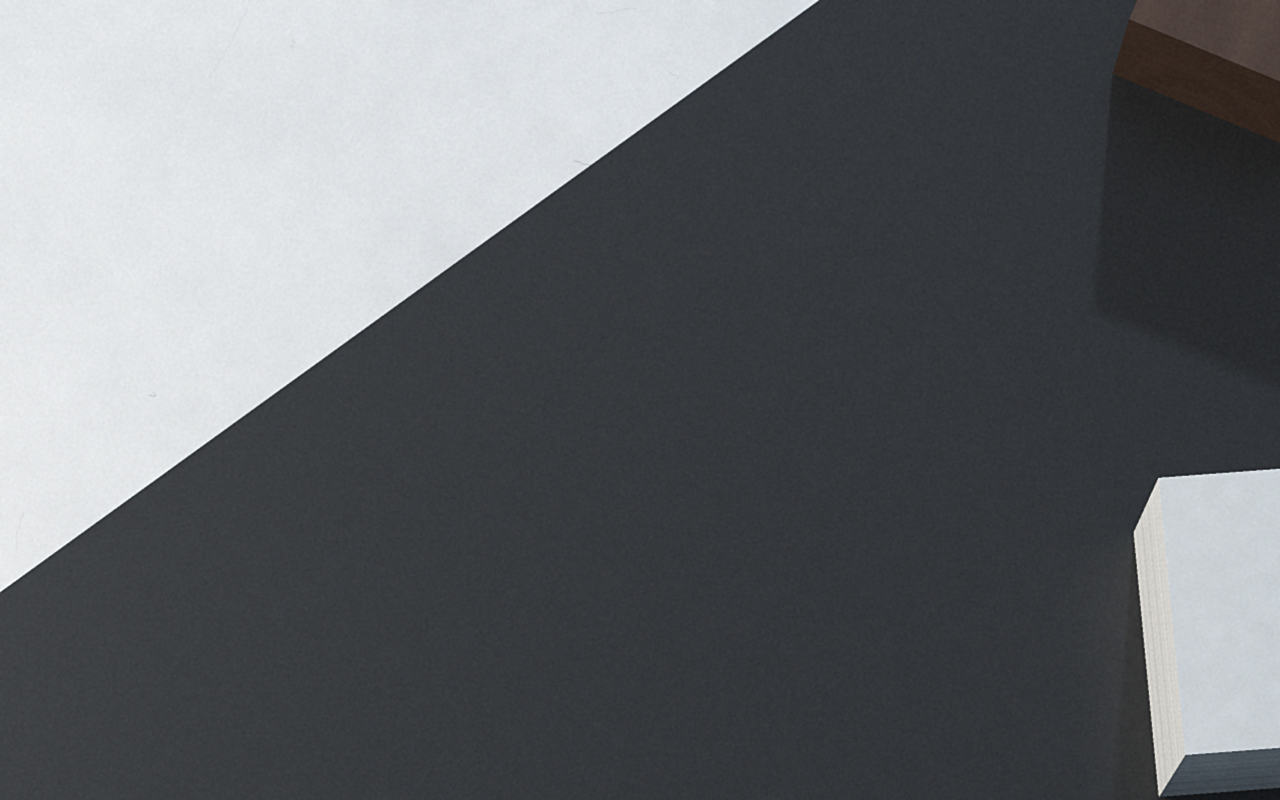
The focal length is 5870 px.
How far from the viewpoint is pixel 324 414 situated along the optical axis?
107.7 centimetres

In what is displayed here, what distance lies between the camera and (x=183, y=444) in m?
1.356

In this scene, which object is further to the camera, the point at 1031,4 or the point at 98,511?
the point at 98,511

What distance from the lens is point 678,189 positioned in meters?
1.086

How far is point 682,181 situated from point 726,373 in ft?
0.122

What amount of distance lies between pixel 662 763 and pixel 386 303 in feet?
1.047

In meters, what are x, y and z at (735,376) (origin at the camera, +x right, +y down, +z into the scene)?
(0.018, -0.004, 1.078)

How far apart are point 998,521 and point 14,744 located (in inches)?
7.23

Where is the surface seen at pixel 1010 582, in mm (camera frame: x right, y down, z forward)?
(68, 33, 1070)

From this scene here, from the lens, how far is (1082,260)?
3.553 feet

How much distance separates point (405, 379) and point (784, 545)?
0.076m

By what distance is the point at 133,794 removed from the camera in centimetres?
106.2

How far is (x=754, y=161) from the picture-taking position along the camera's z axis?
108.7 cm

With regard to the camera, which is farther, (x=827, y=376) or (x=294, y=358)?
(x=294, y=358)

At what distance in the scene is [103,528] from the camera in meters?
1.072

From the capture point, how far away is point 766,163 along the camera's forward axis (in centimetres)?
108.7

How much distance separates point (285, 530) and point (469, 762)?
55mm

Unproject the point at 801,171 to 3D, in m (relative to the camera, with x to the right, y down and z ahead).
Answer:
(0.030, -0.042, 1.086)

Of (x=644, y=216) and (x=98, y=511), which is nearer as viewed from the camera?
(x=644, y=216)

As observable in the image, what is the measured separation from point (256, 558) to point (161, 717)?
0.111 ft

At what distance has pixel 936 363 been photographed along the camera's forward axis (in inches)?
42.47
